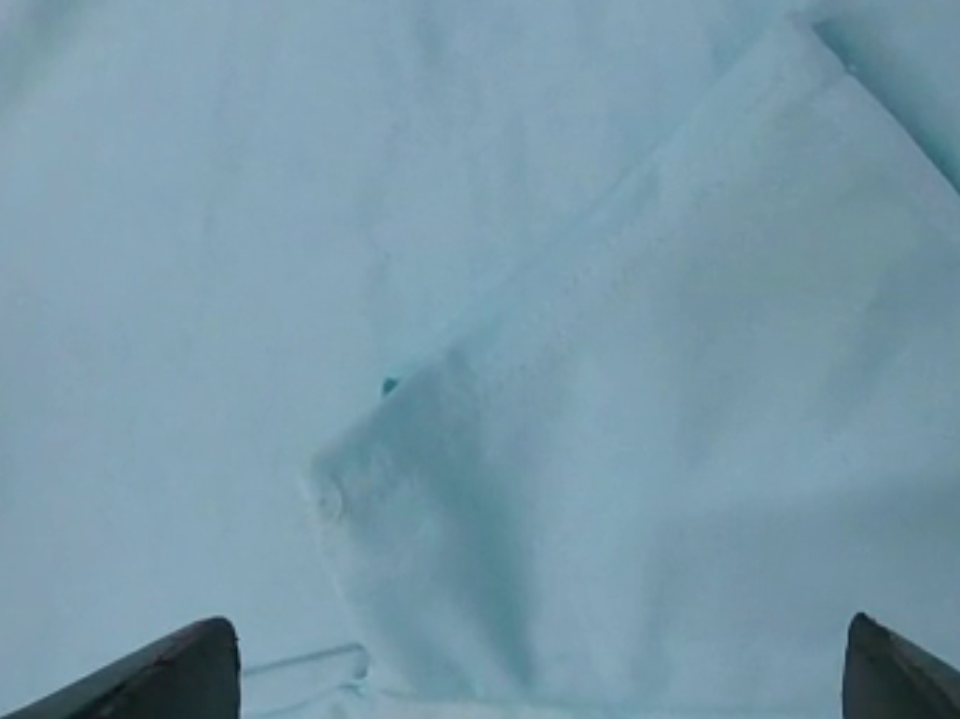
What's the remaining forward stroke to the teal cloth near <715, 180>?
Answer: 113 millimeters
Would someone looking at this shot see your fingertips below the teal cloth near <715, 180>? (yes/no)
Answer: yes
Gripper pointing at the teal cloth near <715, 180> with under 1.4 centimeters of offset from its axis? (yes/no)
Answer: no
